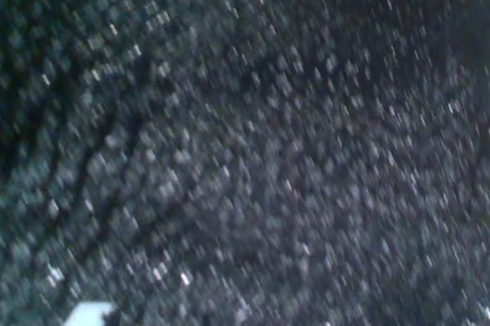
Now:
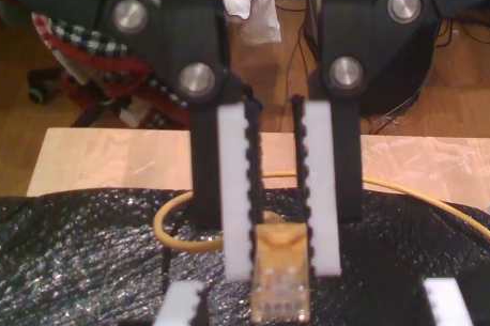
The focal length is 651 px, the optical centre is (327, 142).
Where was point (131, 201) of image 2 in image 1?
out of view
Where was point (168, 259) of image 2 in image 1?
out of view
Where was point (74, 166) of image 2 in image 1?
out of view
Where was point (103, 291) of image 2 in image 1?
out of view
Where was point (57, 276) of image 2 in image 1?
out of view
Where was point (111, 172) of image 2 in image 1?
out of view
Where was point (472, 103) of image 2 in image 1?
out of view
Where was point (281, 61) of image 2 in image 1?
out of view
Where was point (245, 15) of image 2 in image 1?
out of view
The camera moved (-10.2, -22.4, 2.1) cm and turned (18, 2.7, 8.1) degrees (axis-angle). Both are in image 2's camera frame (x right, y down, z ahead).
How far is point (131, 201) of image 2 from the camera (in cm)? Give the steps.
Same point in image 1: out of view, so can't triangulate
Estimated depth ≈ 54.3 cm
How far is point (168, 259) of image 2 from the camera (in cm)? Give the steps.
Same point in image 1: out of view, so can't triangulate
Estimated depth ≈ 50.6 cm
